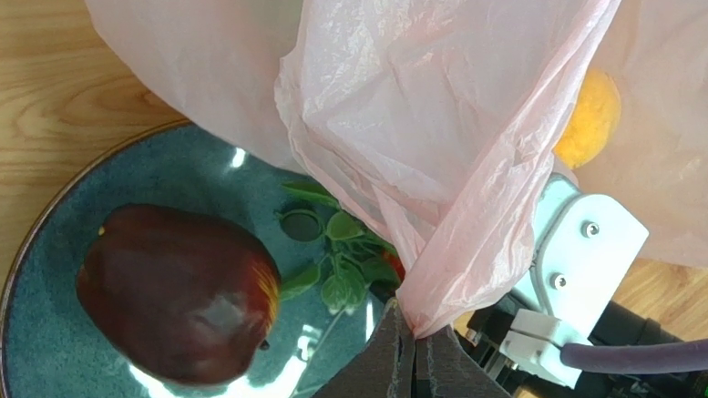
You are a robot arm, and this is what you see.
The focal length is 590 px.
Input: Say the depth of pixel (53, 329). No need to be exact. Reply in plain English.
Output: It's roughly 27 centimeters from the lens.
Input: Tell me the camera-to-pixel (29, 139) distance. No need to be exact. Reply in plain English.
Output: That's 28 centimeters.
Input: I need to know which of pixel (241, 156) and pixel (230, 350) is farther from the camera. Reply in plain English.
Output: I'd go with pixel (241, 156).
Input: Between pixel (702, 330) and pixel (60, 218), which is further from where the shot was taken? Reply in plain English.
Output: Looks like pixel (702, 330).
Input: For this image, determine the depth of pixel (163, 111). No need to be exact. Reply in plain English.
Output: I'd say 31 centimeters.
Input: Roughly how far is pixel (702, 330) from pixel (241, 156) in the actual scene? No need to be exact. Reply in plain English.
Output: ~57 centimeters
